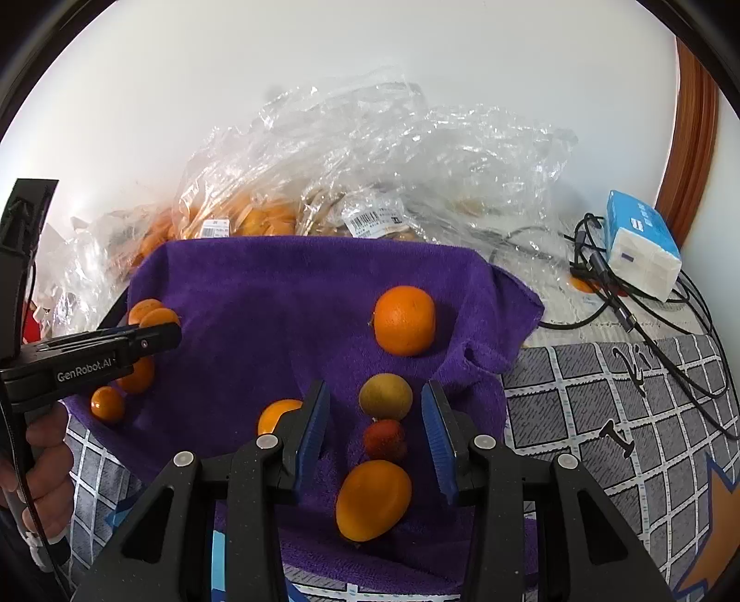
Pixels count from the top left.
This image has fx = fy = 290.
Does the round orange @ (404, 322) stretch wider than 8 centimetres? (yes/no)
No.

Between the yellow-green fruit @ (386, 396) and the round orange @ (404, 322), how far is it? (Unit: centimeters) No need to be exact.
Roughly 4 centimetres.

